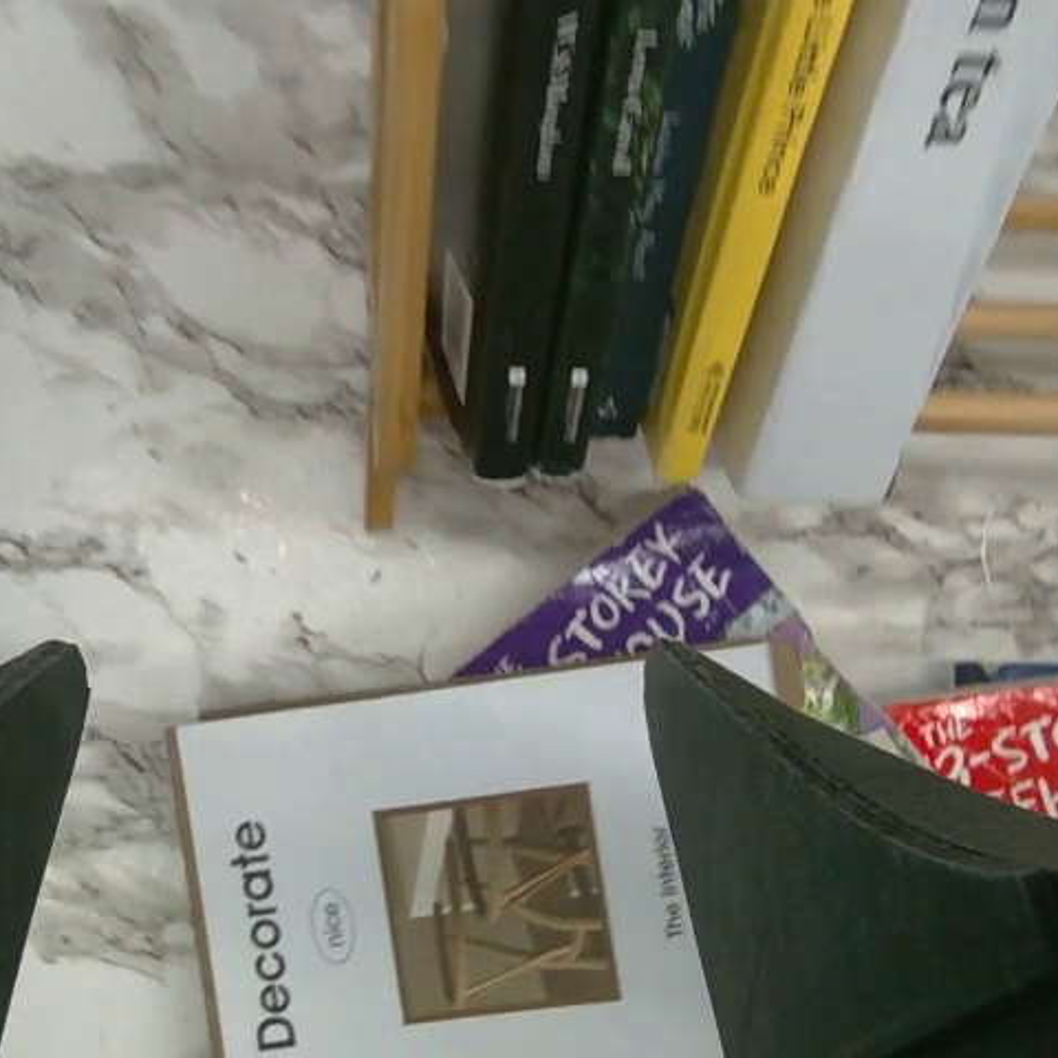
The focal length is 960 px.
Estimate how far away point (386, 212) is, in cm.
23.4
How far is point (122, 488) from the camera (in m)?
0.39
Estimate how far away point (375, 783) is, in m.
0.33
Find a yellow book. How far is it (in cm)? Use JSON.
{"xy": [785, 56], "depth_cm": 19.7}
